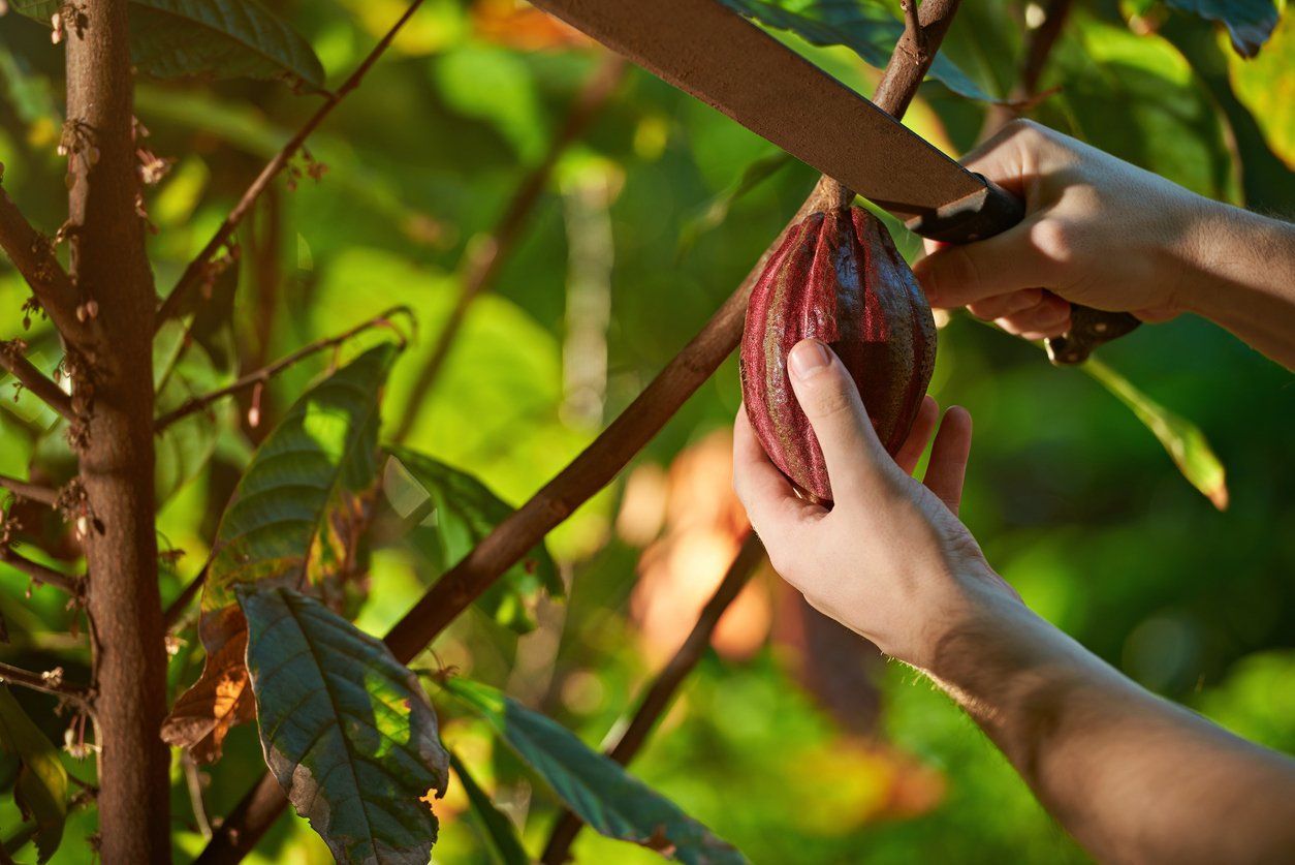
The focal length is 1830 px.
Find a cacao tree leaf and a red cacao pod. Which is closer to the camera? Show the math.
Cacao tree leaf: at (286, 533), depth ≈ 88.3 cm
Red cacao pod: at (845, 316), depth ≈ 75.9 cm
Depths: 75.9 < 88.3
Closer: red cacao pod
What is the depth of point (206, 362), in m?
1.007
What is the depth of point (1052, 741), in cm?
72.9
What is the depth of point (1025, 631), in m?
0.756
